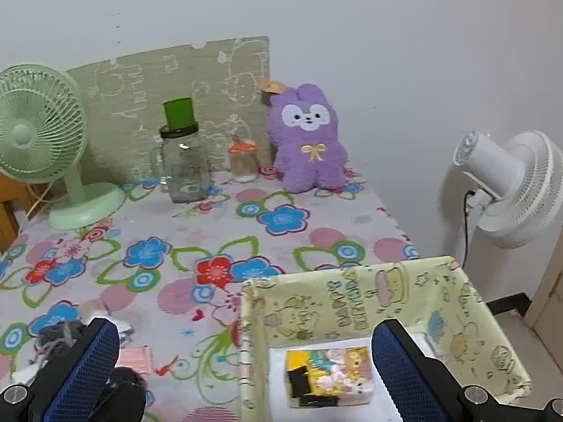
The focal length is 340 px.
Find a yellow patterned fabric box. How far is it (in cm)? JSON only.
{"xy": [323, 305], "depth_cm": 28.9}
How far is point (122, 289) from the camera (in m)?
0.439
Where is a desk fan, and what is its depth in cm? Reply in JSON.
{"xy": [32, 114], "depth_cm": 44.3}
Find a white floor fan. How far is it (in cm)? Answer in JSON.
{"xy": [520, 177], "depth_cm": 55.9}
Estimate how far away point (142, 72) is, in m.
0.636
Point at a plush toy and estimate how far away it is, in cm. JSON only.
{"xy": [310, 157], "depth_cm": 59.8}
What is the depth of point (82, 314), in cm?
38.5
